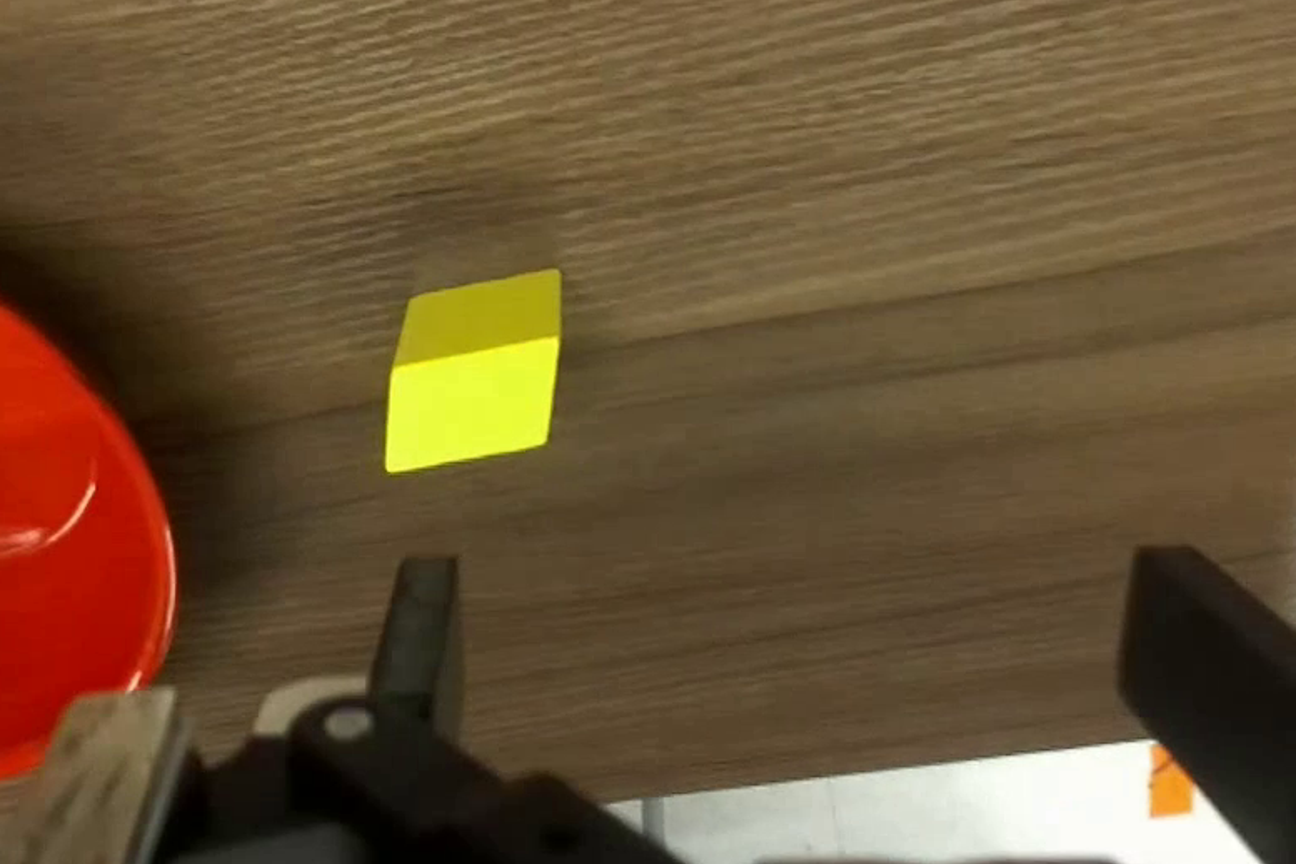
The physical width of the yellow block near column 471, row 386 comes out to 35 mm.
